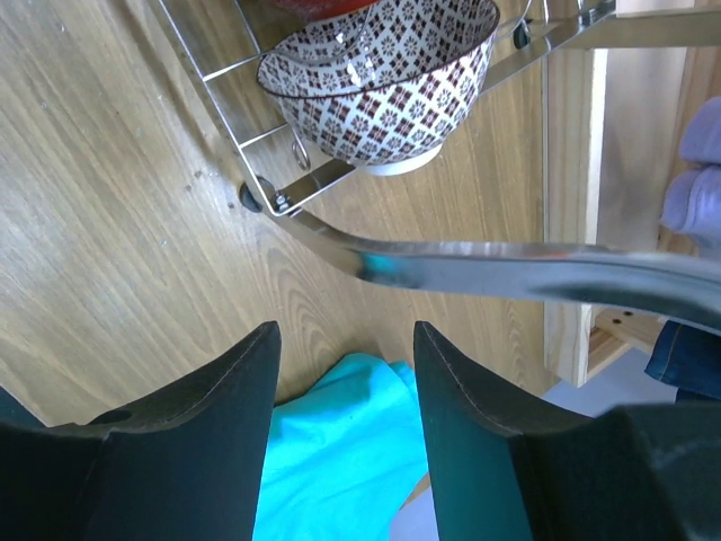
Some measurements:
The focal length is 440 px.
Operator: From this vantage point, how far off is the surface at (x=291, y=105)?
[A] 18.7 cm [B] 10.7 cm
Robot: A
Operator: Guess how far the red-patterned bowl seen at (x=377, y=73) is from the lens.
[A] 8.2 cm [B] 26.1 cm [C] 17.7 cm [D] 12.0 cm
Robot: B
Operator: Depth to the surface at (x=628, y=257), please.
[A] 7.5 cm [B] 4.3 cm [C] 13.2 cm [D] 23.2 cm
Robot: C
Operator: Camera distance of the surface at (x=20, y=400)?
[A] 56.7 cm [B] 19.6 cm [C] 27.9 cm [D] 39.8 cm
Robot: C
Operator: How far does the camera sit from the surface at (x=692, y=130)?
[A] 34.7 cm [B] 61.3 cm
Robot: A
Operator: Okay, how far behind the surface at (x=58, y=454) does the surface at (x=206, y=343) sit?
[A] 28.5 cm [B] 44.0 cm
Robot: A
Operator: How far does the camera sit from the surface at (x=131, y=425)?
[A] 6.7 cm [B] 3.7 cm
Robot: A
